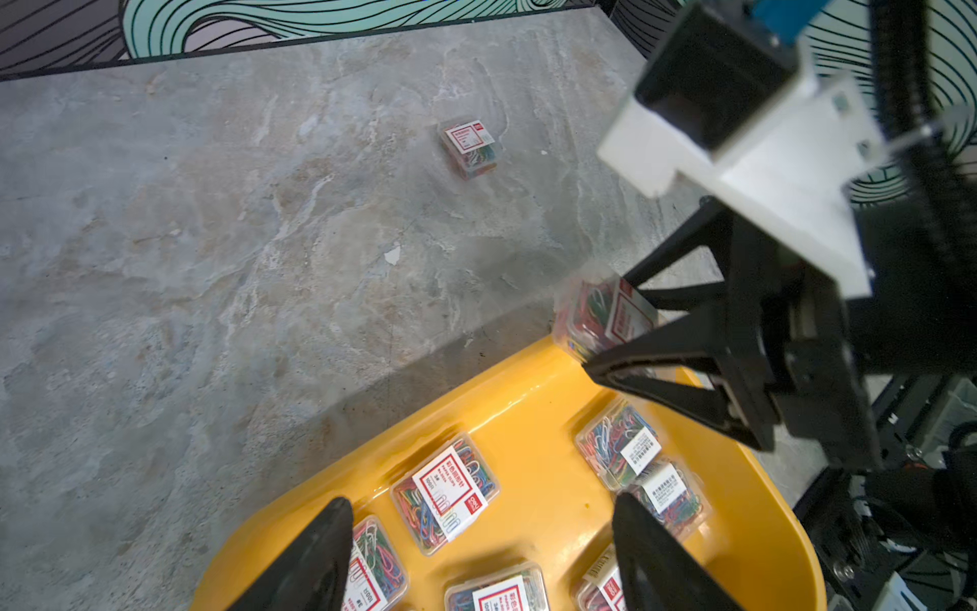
The arm's lateral step to align the jaws with the yellow tray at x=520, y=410 is 3.3 cm to the right.
Depth-wise, along the approach, the yellow tray lies in front of the fingers by 16.6 cm.
